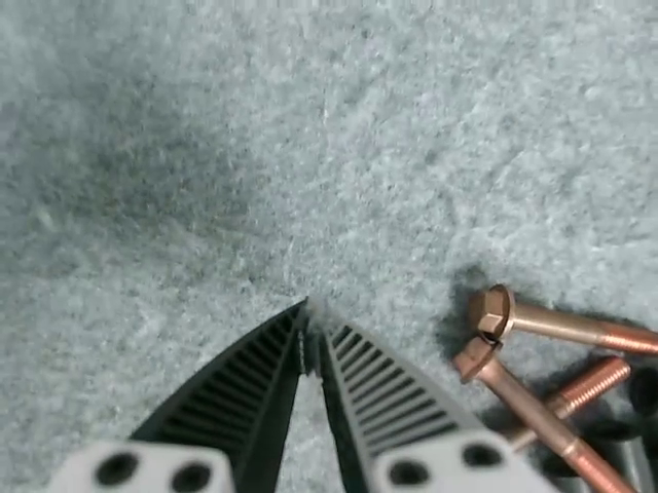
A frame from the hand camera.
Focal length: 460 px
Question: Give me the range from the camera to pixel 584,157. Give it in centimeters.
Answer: 18.3 cm

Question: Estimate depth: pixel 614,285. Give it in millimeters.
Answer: 179 mm

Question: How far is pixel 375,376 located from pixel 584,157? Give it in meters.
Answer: 0.137 m

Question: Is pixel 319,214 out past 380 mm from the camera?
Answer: No

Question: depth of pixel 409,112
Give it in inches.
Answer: 7.1 in

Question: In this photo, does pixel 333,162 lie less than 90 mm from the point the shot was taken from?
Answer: No

